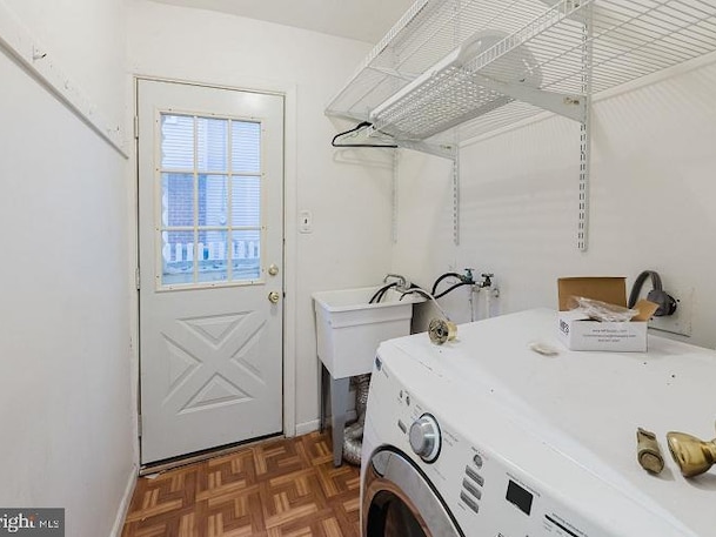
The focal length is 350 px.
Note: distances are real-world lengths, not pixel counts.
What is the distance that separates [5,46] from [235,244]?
1.36 meters

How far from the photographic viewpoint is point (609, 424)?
21.0 inches

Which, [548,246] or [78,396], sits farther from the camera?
[548,246]

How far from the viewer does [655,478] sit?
0.42 meters

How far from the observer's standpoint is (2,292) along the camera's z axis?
673 millimetres

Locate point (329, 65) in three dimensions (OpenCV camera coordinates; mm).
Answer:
(-174, -1246, 2129)

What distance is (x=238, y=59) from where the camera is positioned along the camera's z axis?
1919 millimetres

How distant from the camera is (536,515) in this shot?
1.39ft

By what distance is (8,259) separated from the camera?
0.70 m

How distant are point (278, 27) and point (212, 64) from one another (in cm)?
44

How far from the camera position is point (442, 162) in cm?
189

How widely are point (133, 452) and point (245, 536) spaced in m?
0.80

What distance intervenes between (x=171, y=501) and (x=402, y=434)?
160cm

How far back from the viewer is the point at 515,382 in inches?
26.5

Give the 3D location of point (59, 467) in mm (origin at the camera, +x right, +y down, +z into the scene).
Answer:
(-780, 519, 900)

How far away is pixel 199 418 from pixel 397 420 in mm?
1695

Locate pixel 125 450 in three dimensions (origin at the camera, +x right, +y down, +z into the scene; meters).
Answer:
(-1.11, 0.87, 1.64)

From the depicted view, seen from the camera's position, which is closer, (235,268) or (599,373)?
(599,373)

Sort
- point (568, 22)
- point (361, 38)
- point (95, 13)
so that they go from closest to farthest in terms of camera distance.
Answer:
1. point (568, 22)
2. point (95, 13)
3. point (361, 38)

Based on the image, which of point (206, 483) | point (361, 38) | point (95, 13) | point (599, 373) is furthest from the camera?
point (361, 38)

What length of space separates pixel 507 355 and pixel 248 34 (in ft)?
6.89

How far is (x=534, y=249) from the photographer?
1374 millimetres

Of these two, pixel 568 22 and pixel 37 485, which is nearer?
pixel 37 485
